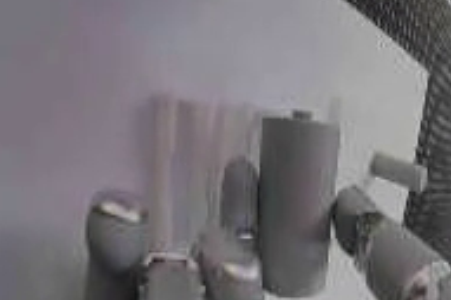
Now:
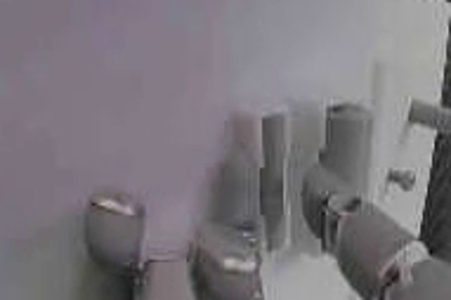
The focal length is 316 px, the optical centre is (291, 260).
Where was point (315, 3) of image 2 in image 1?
[286, 25]
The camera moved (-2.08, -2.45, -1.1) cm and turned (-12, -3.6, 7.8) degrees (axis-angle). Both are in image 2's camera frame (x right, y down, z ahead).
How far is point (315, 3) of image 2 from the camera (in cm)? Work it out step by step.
In image 1: (286, 25)
Lens distortion: too large to triangulate
Estimated depth ≈ 13.4 cm
